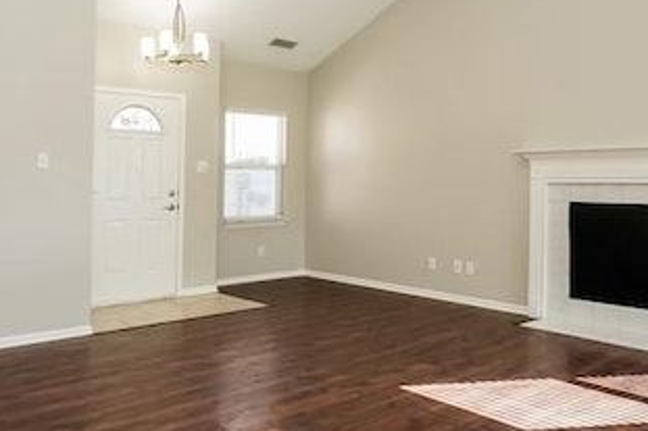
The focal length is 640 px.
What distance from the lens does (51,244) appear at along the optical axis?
478cm

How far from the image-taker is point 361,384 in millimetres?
3904

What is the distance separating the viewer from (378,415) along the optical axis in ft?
11.1

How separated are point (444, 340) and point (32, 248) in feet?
10.5

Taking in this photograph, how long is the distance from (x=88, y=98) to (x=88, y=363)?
6.65ft

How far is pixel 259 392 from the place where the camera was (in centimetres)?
372

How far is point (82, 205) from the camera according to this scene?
4938 millimetres

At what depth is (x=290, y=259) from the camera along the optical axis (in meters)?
8.23

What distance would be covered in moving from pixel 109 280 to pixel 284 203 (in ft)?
8.62

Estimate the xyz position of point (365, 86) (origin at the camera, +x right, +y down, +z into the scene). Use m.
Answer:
(0.48, -1.52, 7.42)

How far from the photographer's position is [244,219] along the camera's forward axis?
25.2 feet

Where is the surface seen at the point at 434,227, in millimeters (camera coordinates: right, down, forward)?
(1143, 119, 6741)

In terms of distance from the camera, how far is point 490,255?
6241 mm

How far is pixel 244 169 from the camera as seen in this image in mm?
7709

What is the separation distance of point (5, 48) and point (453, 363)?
384 centimetres

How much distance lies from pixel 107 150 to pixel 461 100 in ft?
11.5

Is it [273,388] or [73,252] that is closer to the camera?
[273,388]

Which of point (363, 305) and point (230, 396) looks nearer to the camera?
point (230, 396)

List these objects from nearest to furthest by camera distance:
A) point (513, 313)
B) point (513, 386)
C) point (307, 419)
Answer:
point (307, 419) → point (513, 386) → point (513, 313)

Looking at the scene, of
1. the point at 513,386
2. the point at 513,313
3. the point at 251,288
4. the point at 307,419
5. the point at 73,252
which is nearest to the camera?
the point at 307,419

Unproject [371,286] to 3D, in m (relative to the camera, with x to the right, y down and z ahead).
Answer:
(0.54, 0.80, 7.42)

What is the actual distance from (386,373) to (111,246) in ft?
10.6

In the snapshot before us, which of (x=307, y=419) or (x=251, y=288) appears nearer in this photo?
(x=307, y=419)
